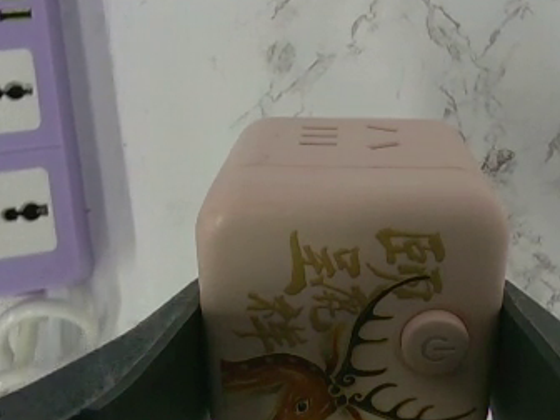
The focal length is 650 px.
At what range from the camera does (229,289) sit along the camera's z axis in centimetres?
11.9

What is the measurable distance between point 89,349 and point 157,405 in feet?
0.68

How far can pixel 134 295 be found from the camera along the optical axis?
0.29 metres

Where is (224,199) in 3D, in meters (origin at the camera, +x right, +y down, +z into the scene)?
(-0.010, -0.002, 0.117)

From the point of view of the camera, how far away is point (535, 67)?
221 millimetres

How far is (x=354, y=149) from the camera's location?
13.4 cm

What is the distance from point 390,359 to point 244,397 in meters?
0.03

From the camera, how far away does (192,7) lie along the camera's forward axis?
0.28 m

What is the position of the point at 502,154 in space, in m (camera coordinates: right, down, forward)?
(0.079, -0.020, 0.225)

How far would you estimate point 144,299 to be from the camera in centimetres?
28.7

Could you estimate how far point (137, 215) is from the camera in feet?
0.95

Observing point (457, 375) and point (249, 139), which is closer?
point (457, 375)

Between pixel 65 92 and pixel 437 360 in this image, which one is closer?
pixel 437 360

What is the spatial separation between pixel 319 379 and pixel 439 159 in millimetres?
48

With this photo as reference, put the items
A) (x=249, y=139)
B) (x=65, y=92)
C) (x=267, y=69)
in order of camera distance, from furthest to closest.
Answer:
(x=65, y=92)
(x=267, y=69)
(x=249, y=139)

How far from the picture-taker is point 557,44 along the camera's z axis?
21.8 centimetres

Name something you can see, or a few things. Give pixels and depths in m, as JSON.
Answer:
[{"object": "plug", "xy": [350, 285], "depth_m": 0.115}, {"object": "socket", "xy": [5, 102], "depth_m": 0.277}]

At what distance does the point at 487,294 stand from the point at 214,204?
0.168 ft
